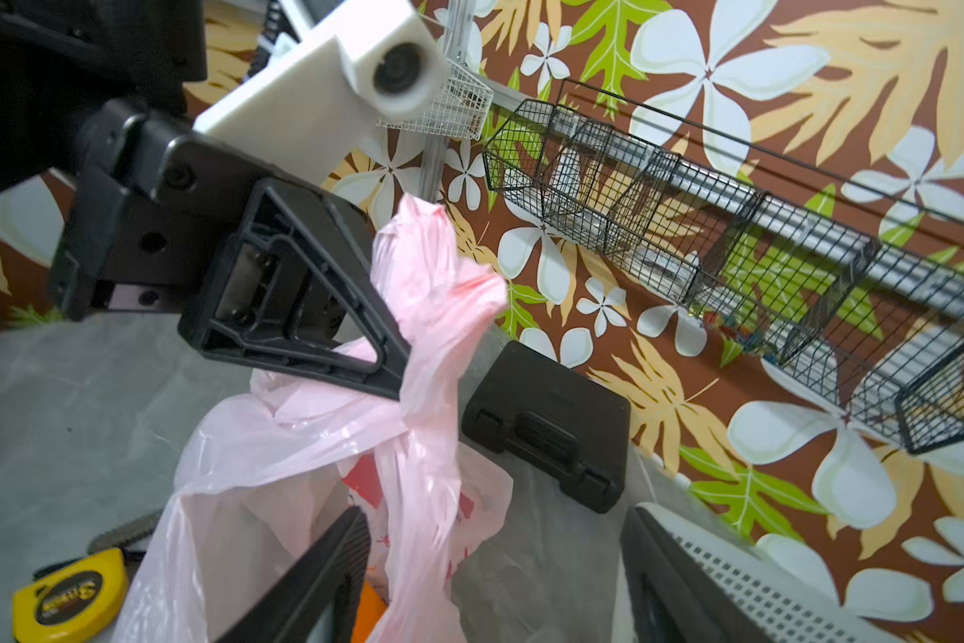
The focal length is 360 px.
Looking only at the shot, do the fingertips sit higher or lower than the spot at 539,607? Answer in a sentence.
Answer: The fingertips are higher in the shot.
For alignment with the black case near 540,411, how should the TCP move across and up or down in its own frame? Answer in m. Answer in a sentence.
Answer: The gripper should go 0.064 meters to the right and 0.254 meters down.
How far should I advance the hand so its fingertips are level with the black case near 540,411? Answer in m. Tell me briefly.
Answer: Approx. 0.350 meters.
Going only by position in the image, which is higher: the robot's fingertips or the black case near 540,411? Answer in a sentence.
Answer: The black case near 540,411 is higher in the image.
